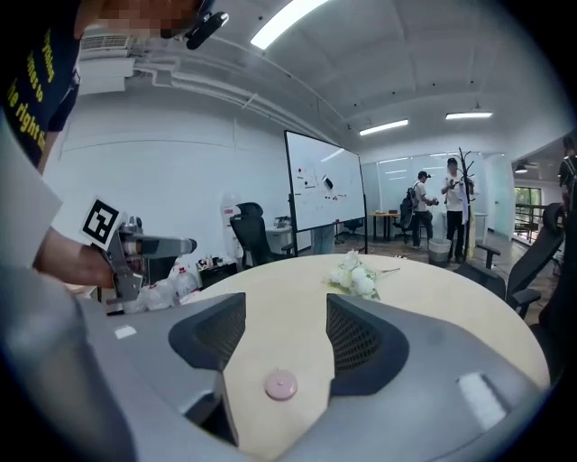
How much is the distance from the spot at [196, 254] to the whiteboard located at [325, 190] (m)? 1.73
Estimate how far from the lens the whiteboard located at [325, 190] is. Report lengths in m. 1.28
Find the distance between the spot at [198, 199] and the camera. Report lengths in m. 1.61
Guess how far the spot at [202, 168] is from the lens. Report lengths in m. 1.62
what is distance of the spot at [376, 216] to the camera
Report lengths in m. 3.20
